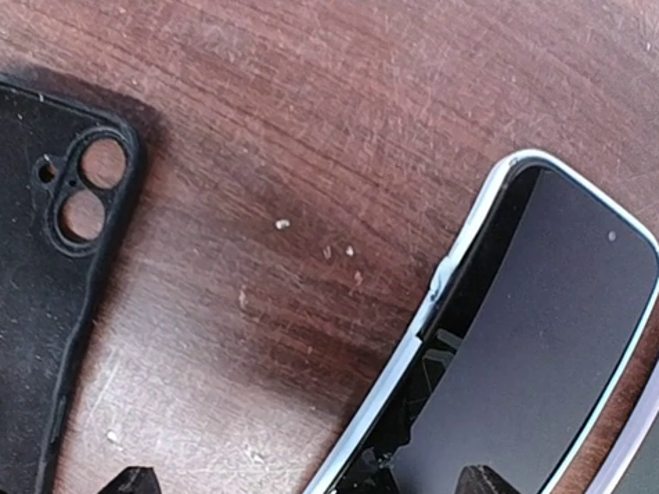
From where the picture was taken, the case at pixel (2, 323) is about 128 millimeters away.
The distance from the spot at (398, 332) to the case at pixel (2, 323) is 130 millimeters.
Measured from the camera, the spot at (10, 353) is 128 millimeters away.
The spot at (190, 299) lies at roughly 136 millimeters from the camera.
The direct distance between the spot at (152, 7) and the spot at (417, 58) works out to 88 millimeters.
